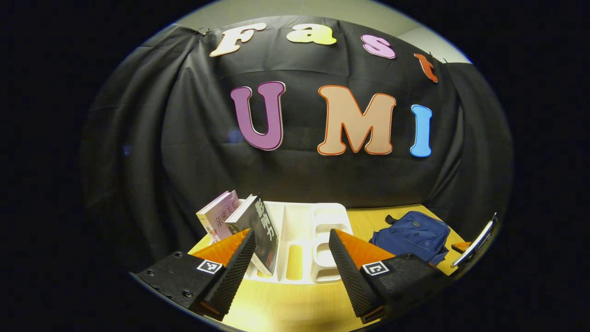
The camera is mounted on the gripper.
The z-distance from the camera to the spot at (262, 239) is 354 mm.
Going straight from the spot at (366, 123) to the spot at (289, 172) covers 393 mm.
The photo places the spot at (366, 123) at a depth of 501 mm.
